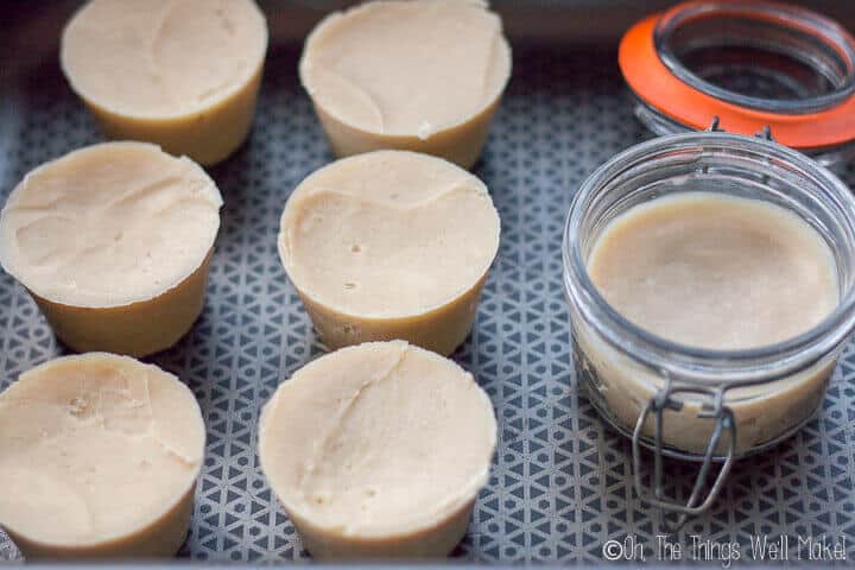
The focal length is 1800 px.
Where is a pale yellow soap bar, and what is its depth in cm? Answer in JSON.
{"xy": [378, 450], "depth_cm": 53.5}
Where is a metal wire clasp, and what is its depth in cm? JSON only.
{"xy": [708, 457], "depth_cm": 52.4}
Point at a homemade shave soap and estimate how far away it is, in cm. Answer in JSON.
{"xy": [711, 304], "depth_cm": 55.9}
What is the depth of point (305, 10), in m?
0.690
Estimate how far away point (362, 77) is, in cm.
63.4
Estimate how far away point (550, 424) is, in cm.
58.2
